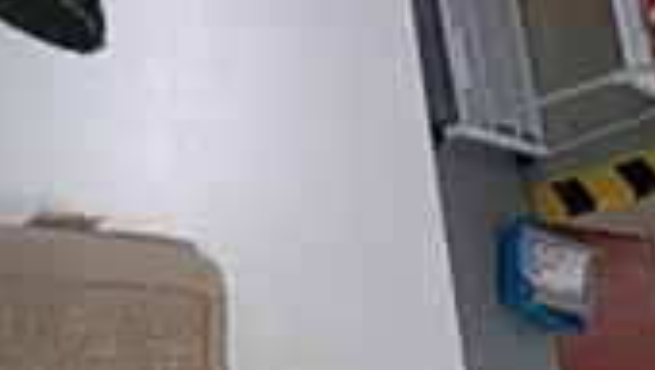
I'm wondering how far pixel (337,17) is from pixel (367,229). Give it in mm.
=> They're about 114 millimeters apart.
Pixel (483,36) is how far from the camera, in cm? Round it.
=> The depth is 211 centimeters.
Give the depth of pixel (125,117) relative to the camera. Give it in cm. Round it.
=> I'd say 34 centimeters.
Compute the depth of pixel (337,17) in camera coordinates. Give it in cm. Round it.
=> The camera is 45 centimeters from pixel (337,17).
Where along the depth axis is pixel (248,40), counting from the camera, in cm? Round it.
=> Approximately 40 centimeters.
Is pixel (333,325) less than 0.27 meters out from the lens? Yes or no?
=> no
